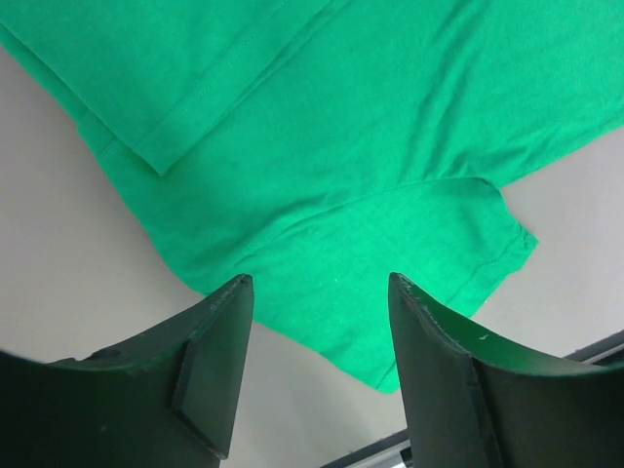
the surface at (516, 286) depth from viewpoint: 29.4cm
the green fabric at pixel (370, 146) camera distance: 23.6cm
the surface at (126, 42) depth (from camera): 19.8cm
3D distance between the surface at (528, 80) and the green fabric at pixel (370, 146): 10.6cm
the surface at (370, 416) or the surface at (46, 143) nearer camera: the surface at (46, 143)
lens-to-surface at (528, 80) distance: 23.3cm
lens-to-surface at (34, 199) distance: 22.7cm
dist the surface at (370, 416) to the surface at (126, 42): 32.5cm
